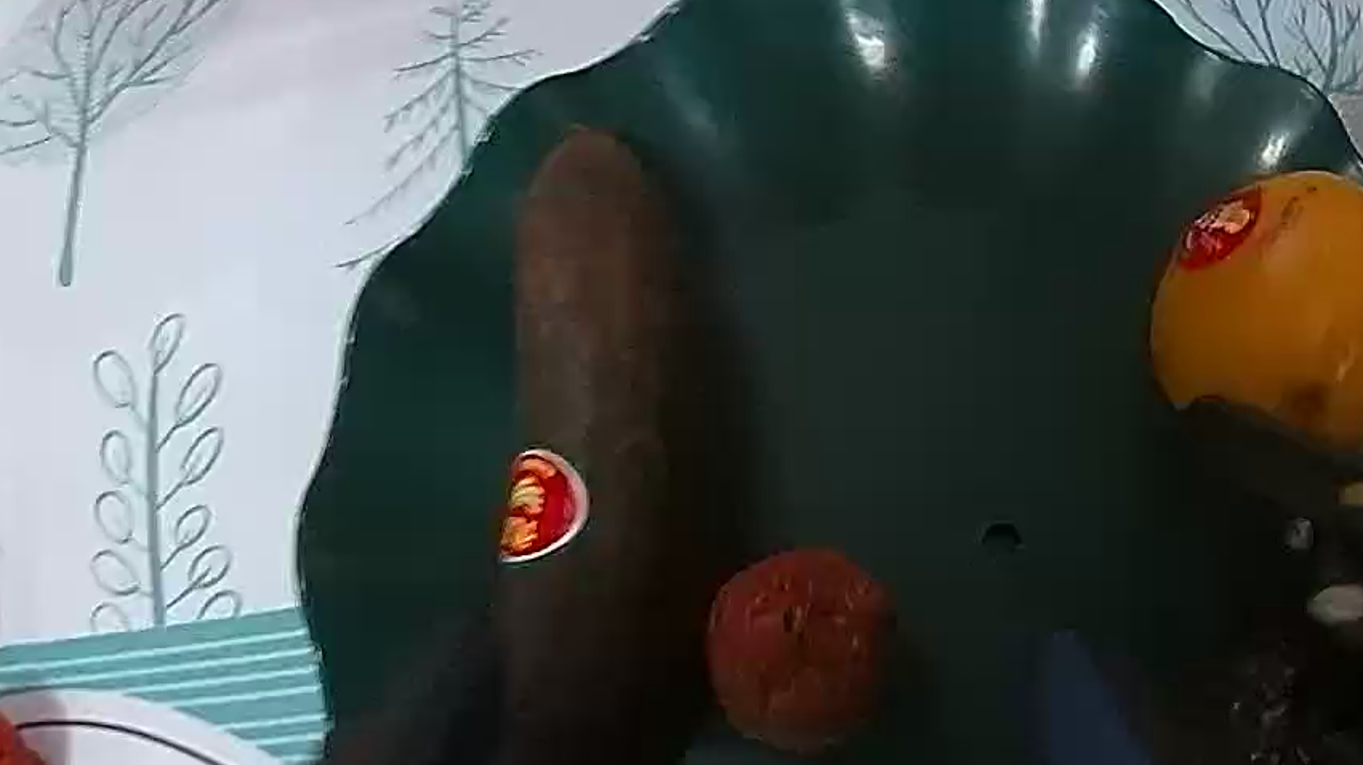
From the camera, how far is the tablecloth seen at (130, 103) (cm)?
around 21.5 centimeters
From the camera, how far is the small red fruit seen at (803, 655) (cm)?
around 13.9 centimeters
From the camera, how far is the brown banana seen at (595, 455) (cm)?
around 14.4 centimeters
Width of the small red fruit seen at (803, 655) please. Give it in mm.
around 27 millimeters
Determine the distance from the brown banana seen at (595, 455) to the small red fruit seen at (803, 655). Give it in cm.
around 4.2 centimeters
